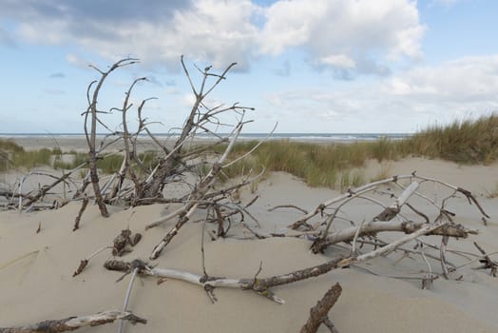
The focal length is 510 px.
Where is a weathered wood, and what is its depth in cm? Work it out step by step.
Pixel: (390, 226)
Endpoints: (314, 244), (477, 230)
Apparent size = √((477 − 314)² + (244 − 230)²) = 164 px
True size ≈ 83.7 cm
Distance = focal length × true size / apparent size = 510 × 83.7 / 164 = 260.3 cm
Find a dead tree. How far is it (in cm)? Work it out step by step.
Pixel: (93, 128)
Endpoints: (101, 214), (103, 71)
Apparent size = √((103 − 101)² + (214 − 71)²) = 143 px
True size ≈ 97.2 cm
Distance = focal length × true size / apparent size = 510 × 97.2 / 143 = 346.7 cm
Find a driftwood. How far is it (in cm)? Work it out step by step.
Pixel: (269, 281)
Endpoints: (109, 269), (446, 224)
Apparent size = √((446 − 109)² + (269 − 224)²) = 340 px
True size ≈ 164.5 cm
Distance = focal length × true size / apparent size = 510 × 164.5 / 340 = 246.8 cm
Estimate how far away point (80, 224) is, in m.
3.550
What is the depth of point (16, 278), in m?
3.061
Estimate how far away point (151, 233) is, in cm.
318.9
